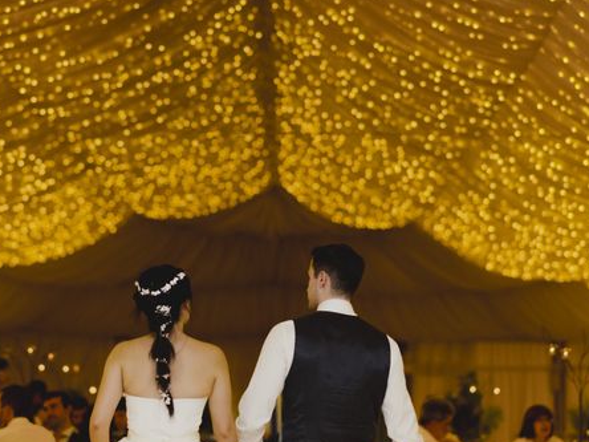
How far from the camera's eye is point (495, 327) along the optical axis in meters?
21.0

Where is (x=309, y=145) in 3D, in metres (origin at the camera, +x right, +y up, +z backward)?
(0.14, 0.69, -15.17)

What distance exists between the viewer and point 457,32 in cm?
1022

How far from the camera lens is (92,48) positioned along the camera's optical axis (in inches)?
436

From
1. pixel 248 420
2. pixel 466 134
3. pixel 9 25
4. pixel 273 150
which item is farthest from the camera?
pixel 273 150

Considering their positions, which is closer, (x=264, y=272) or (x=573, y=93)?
(x=573, y=93)

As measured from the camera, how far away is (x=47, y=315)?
2057 cm

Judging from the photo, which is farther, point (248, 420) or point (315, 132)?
point (315, 132)

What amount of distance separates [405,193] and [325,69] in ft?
9.43

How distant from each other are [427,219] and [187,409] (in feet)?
36.7

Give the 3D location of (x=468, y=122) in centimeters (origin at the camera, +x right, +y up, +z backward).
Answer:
(130, 73, -1249)

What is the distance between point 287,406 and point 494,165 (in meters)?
8.64

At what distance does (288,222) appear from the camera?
19645 mm

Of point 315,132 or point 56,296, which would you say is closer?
point 315,132

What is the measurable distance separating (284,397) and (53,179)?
30.6ft

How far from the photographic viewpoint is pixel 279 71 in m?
13.3

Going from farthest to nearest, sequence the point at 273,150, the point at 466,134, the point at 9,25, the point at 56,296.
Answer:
the point at 56,296 > the point at 273,150 > the point at 466,134 > the point at 9,25

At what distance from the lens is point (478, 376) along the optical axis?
22663 mm

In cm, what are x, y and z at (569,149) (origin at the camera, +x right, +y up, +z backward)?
(190, 49, -1158)

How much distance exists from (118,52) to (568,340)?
10.0m

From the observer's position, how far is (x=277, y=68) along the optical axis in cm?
1325

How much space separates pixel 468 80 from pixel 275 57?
7.30 feet

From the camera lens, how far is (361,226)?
55.9 feet
